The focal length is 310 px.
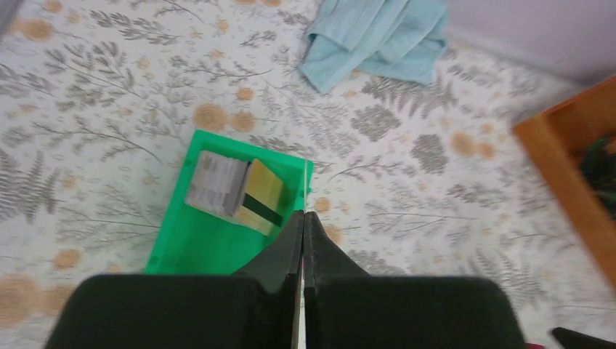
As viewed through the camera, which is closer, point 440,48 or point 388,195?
point 388,195

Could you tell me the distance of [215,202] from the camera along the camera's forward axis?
28.6cm

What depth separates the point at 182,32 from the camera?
0.409 meters

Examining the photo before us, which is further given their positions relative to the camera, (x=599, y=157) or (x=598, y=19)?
(x=598, y=19)

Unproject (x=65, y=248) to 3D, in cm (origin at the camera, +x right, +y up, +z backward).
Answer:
(-25.0, -7.2, -31.5)

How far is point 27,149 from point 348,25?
402 mm

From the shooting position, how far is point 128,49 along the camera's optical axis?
0.386 metres

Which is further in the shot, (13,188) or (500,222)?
(500,222)

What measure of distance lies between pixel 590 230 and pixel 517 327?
0.565 metres

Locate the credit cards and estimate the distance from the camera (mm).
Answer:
[261,197], 311 mm

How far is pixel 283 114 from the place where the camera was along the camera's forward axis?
409 millimetres

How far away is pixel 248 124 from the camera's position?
1.295 feet

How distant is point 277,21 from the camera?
1.465 feet

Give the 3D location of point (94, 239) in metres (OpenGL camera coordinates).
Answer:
(-0.225, -0.064, -0.323)

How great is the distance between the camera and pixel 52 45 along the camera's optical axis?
1.203 ft

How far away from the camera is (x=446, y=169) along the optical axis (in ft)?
1.454

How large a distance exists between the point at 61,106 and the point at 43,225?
0.442 feet

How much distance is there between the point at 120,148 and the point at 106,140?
1.8 cm
